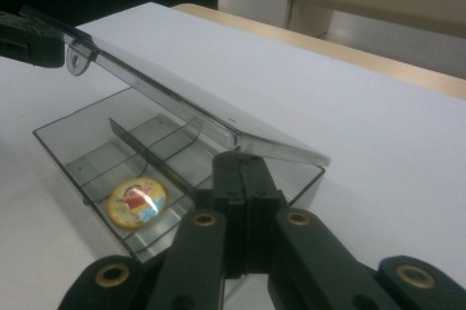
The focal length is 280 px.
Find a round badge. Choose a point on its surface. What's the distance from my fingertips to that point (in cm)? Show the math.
Where the fingertips would meet: at (232, 171), depth ≈ 11.2 cm
Round badge: at (137, 199), depth ≈ 21.4 cm
Forward = object depth - fingertip depth = 21.4 - 11.2 = 10.2 cm
Right of the fingertips ≈ -6.4 cm
Down from the fingertips ≈ 2.7 cm
Distance = √(forward² + right² + down²) = √(10.2² + (-6.4)² + 2.7²) = 12.3 cm
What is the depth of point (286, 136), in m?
0.277
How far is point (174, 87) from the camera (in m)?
0.344
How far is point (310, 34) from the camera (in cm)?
188.0
